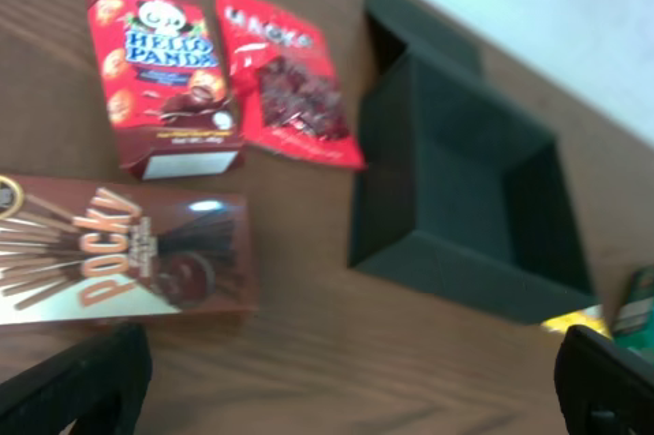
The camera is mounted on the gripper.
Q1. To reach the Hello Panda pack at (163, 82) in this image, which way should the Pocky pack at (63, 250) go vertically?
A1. up

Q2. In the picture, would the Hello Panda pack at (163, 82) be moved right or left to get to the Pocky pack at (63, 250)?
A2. left

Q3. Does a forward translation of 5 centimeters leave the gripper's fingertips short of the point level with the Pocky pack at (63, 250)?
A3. yes

